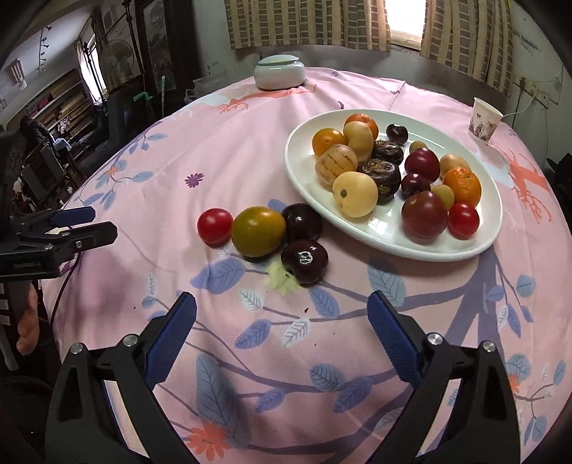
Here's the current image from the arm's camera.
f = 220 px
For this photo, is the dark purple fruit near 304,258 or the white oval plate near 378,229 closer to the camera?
the dark purple fruit
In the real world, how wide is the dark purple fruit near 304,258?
3.2 centimetres
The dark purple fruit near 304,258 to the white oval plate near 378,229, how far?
7.4 centimetres
